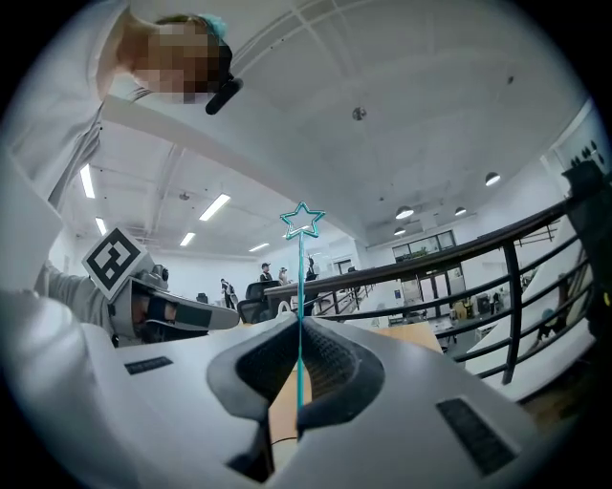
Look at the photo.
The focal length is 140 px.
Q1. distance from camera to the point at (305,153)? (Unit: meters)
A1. ~2.33 metres

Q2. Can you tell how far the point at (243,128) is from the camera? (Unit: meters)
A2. ~1.16 metres

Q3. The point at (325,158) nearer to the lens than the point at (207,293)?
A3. yes

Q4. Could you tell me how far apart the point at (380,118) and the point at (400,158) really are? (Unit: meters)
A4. ~1.37 metres

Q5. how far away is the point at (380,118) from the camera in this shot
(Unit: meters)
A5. ~2.02 metres

